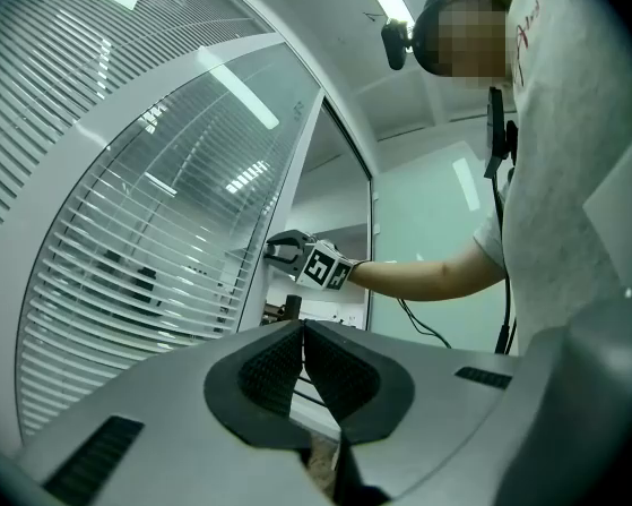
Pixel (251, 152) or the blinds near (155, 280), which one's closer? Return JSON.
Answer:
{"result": "blinds near (155, 280)"}
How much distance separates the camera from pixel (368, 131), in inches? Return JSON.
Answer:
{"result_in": 72.8}
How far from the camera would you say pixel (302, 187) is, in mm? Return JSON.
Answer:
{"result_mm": 3175}
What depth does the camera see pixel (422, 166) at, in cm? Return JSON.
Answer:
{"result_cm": 124.1}
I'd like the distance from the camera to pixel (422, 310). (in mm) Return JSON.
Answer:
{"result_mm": 916}
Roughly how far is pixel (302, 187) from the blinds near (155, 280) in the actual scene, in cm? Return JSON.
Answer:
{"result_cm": 324.0}
